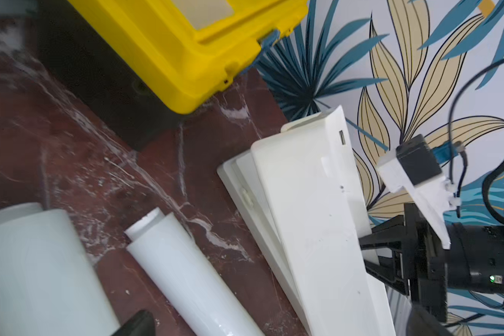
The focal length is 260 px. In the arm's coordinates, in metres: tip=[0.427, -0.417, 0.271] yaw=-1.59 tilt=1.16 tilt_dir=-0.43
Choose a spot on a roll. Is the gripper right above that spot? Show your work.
Roll: at (165, 251)
Spot straight below the gripper: (109, 328)
Error right in the image ≈ 0.020 m
Error up in the image ≈ 0.063 m
Image right, in the arm's axes = (cos(yaw), sin(yaw)) = (cos(-1.59), sin(-1.59)) = (-0.019, -1.000)
Image up, in the arm's axes = (-sin(yaw), cos(yaw)) = (1.000, -0.019)
Move = error right · image right + error up · image up = 0.020 · (-0.019, -1.000) + 0.063 · (1.000, -0.019) = (0.063, -0.021) m
New position = tip + move = (0.427, -0.417) + (0.063, -0.021) = (0.490, -0.438) m
Length of the move = √(0.063² + (-0.021)²) = 0.066 m
Lined up (within 0.02 m)? 0.066 ≥ 0.02, so no
